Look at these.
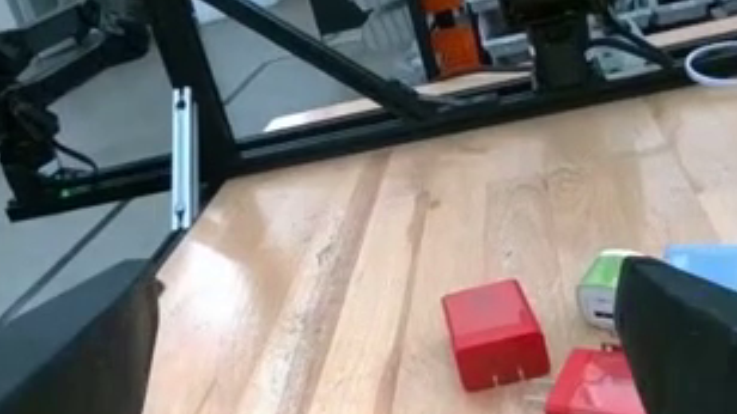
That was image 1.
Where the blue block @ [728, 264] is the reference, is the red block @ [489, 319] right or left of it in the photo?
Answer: left
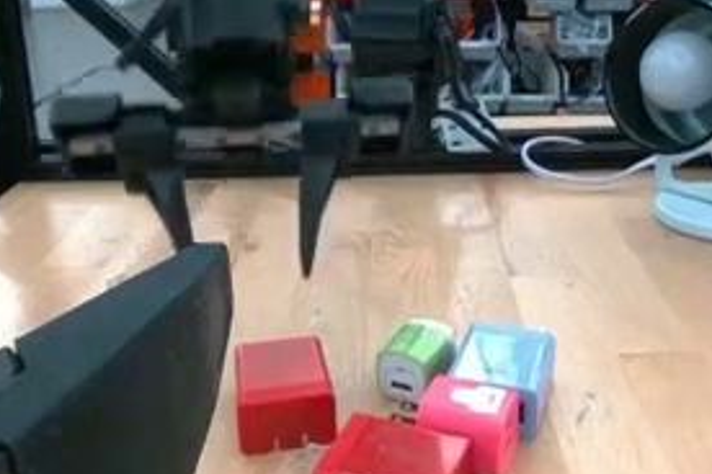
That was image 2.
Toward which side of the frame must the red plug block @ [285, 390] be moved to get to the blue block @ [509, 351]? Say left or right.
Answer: right
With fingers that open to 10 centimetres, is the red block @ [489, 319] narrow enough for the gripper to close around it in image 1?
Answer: yes
